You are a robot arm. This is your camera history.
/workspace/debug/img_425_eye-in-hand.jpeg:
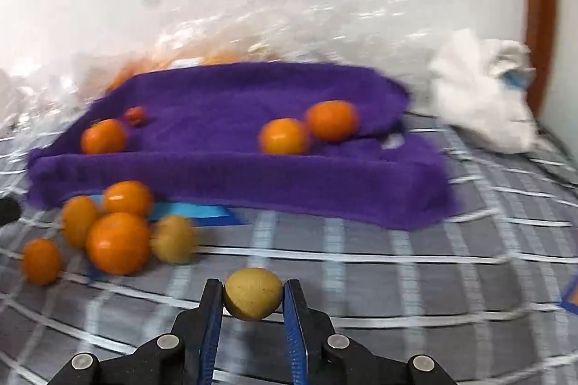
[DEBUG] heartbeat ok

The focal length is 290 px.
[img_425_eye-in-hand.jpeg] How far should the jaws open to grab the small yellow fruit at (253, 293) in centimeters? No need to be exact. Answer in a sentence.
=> The estimated width of the small yellow fruit at (253, 293) is 2 cm.
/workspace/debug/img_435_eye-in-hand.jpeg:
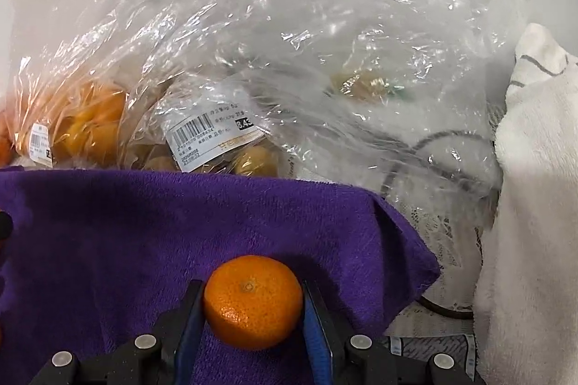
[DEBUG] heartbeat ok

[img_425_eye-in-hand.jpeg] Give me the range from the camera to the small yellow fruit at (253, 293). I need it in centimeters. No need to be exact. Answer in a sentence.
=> The small yellow fruit at (253, 293) sits 11 cm from the camera.
